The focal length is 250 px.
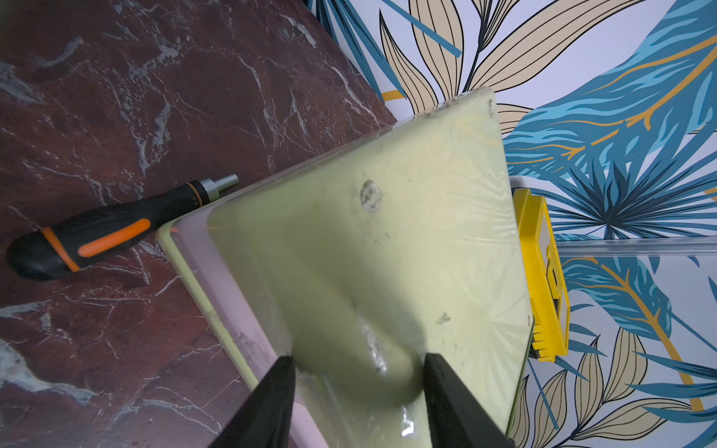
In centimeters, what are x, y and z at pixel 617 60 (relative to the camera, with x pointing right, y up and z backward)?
(34.3, 20.2, -33.1)

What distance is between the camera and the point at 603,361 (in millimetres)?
617

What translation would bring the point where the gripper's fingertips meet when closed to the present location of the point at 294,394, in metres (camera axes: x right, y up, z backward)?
(-0.024, -0.011, 0.000)

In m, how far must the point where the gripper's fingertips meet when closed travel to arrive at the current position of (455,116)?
0.12

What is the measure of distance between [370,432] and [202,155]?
0.27m

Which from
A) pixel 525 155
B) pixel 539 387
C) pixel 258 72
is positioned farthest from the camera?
pixel 539 387

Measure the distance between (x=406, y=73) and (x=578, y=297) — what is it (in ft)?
2.45

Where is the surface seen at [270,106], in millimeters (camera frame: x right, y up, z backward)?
(-107, 134, -310)

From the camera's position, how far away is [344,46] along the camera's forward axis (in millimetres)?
402

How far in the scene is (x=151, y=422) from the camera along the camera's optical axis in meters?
0.21

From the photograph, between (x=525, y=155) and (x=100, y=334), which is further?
(x=525, y=155)

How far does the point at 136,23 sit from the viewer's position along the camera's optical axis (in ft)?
0.74

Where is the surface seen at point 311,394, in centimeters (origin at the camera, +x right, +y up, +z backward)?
(-1.7, -5.9, -9.1)

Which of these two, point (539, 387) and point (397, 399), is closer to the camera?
point (397, 399)

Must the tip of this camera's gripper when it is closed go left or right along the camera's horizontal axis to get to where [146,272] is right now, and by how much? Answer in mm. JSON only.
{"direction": "left", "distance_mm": 183}

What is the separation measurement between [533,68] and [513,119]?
0.301 ft

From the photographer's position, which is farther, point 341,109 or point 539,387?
point 539,387

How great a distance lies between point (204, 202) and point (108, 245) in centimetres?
7.1

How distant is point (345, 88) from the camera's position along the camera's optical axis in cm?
40.1

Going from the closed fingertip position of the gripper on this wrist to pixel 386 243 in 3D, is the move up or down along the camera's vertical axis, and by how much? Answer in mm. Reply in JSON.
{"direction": "up", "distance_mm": 44}

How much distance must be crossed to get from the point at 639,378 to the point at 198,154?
3.115 feet

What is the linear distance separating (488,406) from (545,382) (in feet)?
2.44

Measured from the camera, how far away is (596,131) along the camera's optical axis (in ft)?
1.40

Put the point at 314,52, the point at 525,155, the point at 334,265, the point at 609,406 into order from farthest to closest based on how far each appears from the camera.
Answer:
1. the point at 609,406
2. the point at 525,155
3. the point at 314,52
4. the point at 334,265

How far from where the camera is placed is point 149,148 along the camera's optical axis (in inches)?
8.86

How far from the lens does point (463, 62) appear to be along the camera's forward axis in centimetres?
38.1

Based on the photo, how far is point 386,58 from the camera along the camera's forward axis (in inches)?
15.90
